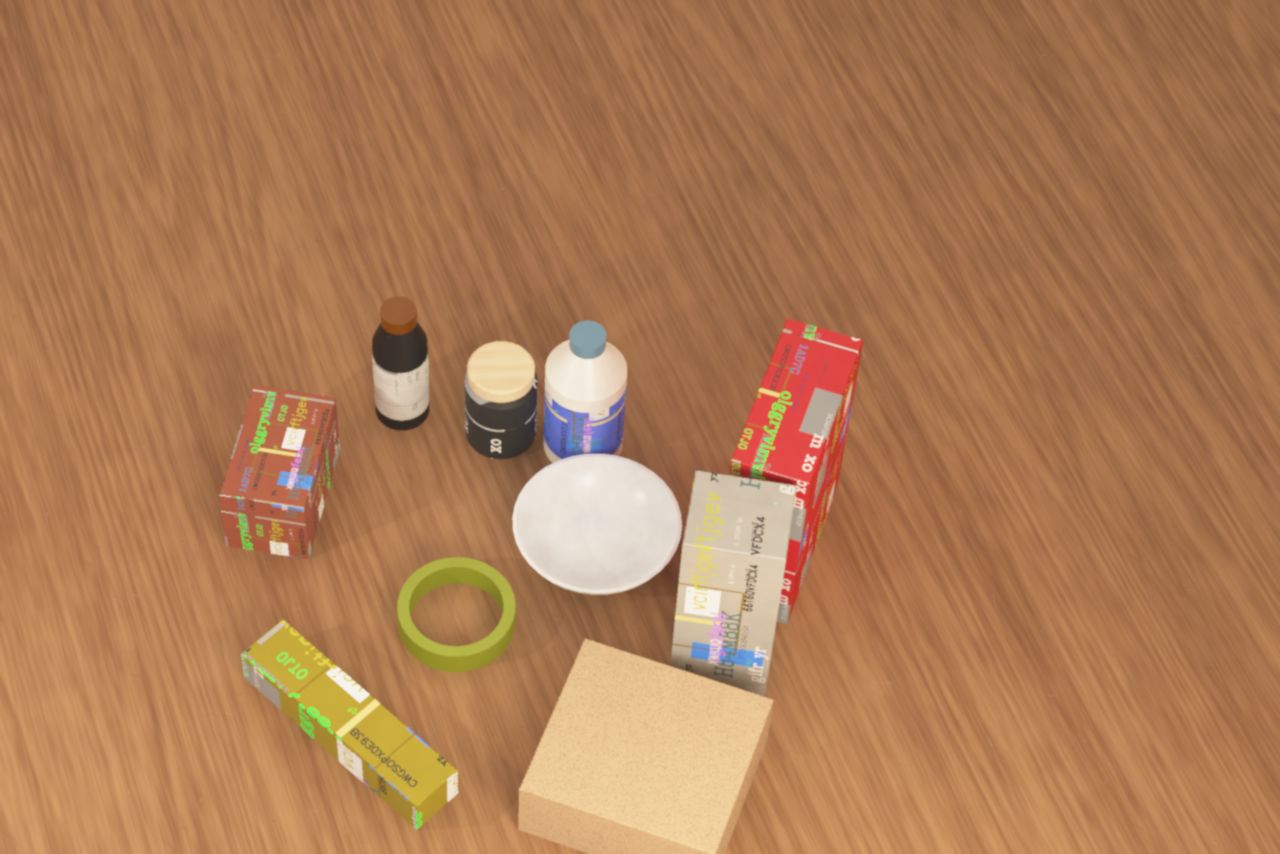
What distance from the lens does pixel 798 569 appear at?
2171mm

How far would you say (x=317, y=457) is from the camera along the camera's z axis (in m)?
2.206

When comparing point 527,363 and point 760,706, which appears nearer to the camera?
point 760,706

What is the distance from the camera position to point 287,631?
2.149m

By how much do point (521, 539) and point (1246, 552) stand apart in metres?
0.610

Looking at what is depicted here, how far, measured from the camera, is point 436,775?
207.8 cm

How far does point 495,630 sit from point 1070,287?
64.1cm

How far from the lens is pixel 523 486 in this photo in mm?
2289

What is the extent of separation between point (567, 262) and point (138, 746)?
23.74 inches

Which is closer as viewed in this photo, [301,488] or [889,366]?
[301,488]

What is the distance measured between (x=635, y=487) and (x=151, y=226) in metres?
0.522

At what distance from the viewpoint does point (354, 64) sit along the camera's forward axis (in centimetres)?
257.2

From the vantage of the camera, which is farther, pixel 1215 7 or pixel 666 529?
pixel 1215 7

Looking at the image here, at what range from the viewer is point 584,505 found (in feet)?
7.461

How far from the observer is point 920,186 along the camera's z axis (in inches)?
98.89

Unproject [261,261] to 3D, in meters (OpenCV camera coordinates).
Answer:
(-0.338, -0.148, 2.423)

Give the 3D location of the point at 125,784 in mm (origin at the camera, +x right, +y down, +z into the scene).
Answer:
(-399, 277, 2104)
